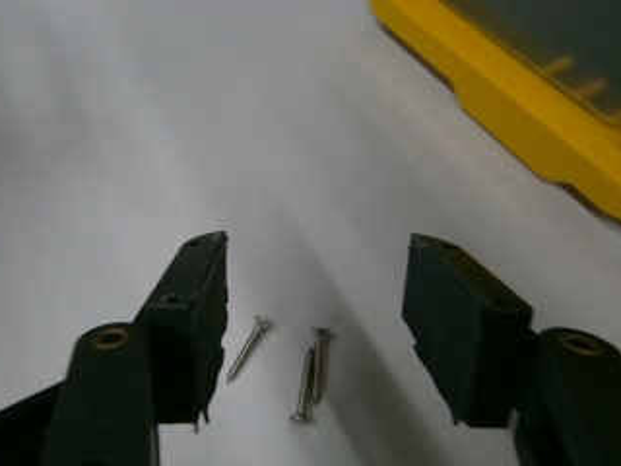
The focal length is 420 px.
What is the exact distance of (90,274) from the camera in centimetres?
17.0

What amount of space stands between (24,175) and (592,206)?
0.819ft

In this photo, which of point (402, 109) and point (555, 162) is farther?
point (402, 109)

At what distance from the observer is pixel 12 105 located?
0.729 ft

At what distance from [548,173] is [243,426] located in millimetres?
144

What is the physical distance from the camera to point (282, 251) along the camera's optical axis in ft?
0.550

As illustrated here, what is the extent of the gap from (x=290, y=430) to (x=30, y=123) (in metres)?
0.205

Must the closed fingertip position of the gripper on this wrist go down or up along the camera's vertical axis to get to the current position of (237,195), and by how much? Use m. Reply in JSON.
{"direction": "up", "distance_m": 0.023}

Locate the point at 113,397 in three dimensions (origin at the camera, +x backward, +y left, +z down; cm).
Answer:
(-5.4, 2.6, 2.2)

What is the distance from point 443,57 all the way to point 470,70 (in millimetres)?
16

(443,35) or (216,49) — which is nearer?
(443,35)

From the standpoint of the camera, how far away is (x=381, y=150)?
18.6cm

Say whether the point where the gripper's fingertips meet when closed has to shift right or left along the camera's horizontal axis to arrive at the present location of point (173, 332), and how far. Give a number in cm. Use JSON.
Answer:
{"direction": "left", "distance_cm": 2.2}

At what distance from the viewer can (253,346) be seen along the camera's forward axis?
0.151 m

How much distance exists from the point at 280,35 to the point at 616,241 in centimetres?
18.0

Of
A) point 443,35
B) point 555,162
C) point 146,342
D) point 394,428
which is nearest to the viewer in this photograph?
point 146,342

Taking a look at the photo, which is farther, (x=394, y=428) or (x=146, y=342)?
(x=394, y=428)

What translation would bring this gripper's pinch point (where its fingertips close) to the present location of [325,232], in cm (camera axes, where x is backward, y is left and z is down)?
(-5.7, -0.6, -0.7)

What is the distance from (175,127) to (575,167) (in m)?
0.169

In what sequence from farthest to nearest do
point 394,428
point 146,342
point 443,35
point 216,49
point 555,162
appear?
point 216,49 > point 443,35 > point 555,162 > point 394,428 > point 146,342

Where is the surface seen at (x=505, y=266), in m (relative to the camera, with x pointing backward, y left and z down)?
(-0.157, -0.069, 0.012)

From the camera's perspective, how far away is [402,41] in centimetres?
21.6

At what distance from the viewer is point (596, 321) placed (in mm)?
146

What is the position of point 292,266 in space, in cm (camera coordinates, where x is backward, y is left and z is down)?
(-16.4, 0.7, 1.3)

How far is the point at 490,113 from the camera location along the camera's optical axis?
6.97 inches

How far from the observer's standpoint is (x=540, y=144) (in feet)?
0.536

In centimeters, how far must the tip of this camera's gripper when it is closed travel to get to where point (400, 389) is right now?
6.1
